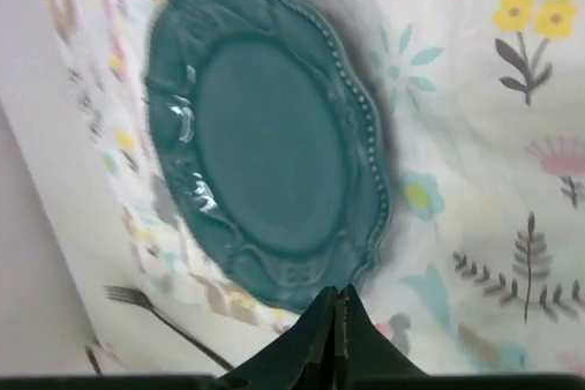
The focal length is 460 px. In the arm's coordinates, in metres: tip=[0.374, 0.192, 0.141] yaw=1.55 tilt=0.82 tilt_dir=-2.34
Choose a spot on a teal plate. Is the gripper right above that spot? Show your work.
Teal plate: at (264, 119)
Where the gripper would land: (460, 223)
Error right in the image ≈ -0.123 m
Error up in the image ≈ 0.041 m
Image right, in the arm's axes = (cos(yaw), sin(yaw)) = (cos(1.55), sin(1.55)) = (0.021, 1.000)
Image up, in the arm's axes = (-sin(yaw), cos(yaw)) = (-1.000, 0.021)
Move = error right × image right + error up × image up = -0.123 × (0.021, 1.000) + 0.041 × (-1.000, 0.021) = (-0.044, -0.122) m
Goal = tip + move = (0.374, 0.192) + (-0.044, -0.122) = (0.330, 0.070) m
Length of the move = √((-0.044)² + (-0.122)²) = 0.130 m
Lined up (within 0.02 m)? 0.130 ≥ 0.02, so no
